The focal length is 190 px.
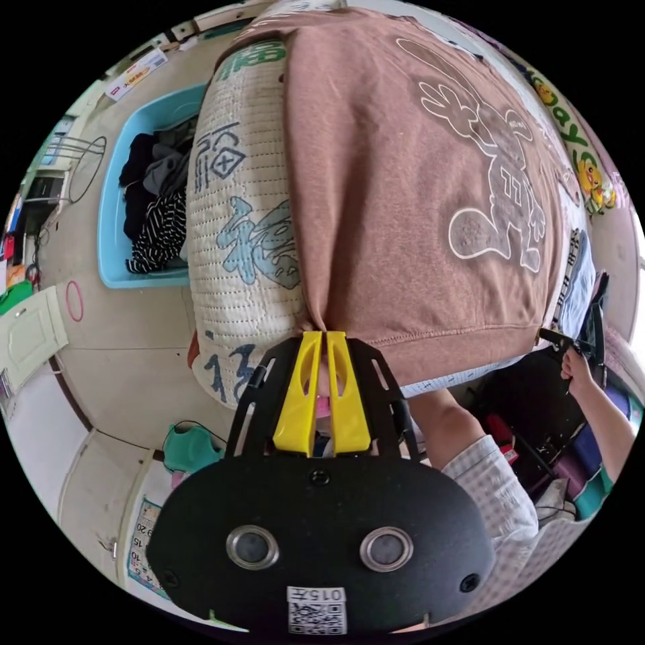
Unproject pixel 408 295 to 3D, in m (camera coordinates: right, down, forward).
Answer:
(0.075, -0.029, 0.157)

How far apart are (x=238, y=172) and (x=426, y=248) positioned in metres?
0.173

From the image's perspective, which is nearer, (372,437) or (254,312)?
(372,437)

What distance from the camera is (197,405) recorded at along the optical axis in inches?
29.05

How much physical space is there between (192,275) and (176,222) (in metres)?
0.320

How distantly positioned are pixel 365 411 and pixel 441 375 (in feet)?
0.539

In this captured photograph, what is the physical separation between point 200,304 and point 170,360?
73.1 centimetres

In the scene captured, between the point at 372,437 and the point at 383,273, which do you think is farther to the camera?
the point at 383,273

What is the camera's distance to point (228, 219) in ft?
0.422

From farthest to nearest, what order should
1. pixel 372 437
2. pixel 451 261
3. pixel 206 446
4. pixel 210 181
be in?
pixel 206 446, pixel 451 261, pixel 210 181, pixel 372 437

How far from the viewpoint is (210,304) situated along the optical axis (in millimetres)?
155

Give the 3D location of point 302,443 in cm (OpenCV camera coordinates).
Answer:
(-0.8, 4.1, 6.1)

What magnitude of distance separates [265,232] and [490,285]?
241mm

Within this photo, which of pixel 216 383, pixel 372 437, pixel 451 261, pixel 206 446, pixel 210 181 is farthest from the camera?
pixel 206 446

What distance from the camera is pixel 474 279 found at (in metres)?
0.160

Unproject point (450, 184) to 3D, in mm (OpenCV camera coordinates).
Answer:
(121, -138, 124)

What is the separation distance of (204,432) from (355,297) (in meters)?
1.062

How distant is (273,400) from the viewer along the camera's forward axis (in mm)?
76

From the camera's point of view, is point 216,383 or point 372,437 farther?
point 216,383

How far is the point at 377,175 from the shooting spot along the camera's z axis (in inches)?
4.43

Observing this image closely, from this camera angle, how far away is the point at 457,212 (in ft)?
0.441

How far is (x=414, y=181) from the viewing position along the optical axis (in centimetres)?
12.0

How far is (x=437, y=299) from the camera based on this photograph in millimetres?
160
